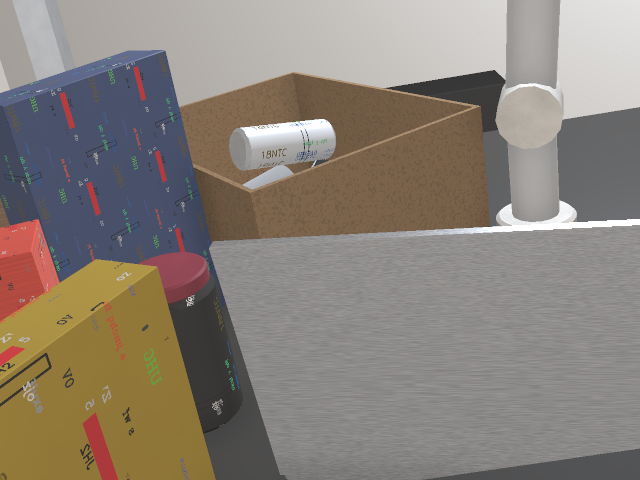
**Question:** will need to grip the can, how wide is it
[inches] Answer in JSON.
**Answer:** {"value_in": 2.0}

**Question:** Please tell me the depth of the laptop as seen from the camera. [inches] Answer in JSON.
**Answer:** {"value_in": 20.6}

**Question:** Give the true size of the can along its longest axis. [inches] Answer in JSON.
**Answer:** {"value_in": 5.5}

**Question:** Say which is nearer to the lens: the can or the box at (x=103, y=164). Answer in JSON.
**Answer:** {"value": "box"}

